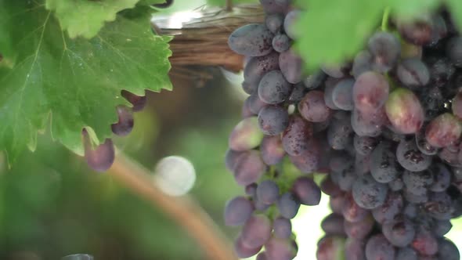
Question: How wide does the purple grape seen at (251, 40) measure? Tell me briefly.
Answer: Around 1.7 centimeters across.

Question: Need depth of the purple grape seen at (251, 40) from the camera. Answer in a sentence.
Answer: It's about 47.9 centimeters away.

